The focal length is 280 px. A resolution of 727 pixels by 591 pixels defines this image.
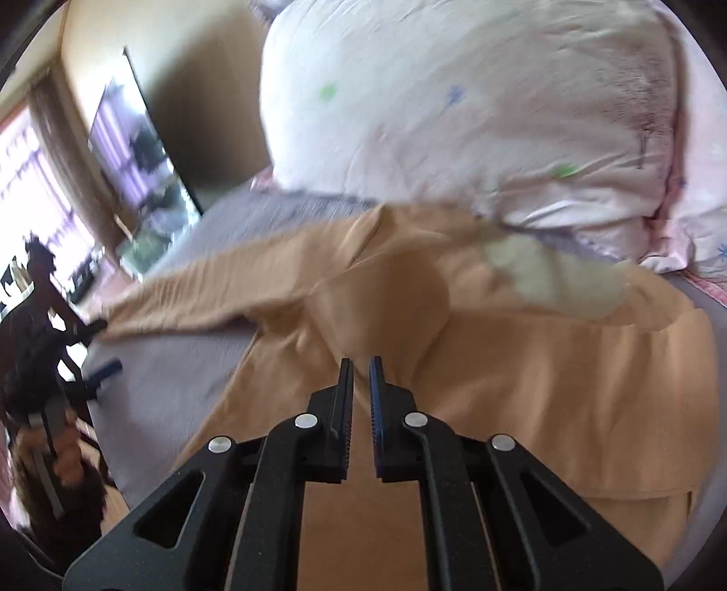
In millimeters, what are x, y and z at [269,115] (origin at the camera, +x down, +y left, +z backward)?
(-241, 125, -299)

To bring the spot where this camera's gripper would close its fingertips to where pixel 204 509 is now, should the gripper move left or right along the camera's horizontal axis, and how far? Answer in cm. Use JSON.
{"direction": "left", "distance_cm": 3.6}

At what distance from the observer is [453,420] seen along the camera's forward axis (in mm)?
159

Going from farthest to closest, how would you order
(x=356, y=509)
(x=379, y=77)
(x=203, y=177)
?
(x=203, y=177) → (x=379, y=77) → (x=356, y=509)

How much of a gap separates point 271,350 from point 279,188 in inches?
11.02

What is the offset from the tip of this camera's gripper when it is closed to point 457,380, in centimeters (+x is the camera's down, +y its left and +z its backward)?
(2.0, -6.3, -4.8)

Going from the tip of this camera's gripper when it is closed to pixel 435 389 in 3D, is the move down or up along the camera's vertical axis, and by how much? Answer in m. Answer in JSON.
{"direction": "down", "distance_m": 0.025}

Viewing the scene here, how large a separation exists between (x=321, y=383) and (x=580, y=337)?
0.675 ft

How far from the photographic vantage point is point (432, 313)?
189 millimetres

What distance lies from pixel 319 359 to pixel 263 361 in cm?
5.6

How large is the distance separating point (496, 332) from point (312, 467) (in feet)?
0.565

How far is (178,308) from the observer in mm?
303

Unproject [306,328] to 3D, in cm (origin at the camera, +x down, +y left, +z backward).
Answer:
(2.6, 4.6, -22.6)

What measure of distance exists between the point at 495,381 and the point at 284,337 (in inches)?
6.69

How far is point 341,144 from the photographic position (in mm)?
259

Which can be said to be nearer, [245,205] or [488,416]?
[488,416]

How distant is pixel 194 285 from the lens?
0.317 metres

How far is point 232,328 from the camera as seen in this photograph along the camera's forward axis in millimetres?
265

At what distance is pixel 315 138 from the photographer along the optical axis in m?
0.272

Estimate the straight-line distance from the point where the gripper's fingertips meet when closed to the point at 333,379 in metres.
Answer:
0.082

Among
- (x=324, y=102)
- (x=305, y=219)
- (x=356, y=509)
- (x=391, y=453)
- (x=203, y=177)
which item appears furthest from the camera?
(x=203, y=177)

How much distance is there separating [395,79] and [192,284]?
0.331 metres

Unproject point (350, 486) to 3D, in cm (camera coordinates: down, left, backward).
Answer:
(12.8, 0.9, -15.9)

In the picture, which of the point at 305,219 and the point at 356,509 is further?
the point at 305,219

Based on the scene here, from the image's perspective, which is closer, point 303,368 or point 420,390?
point 420,390

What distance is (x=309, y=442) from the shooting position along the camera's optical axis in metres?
0.071

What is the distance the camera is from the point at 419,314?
0.183 m
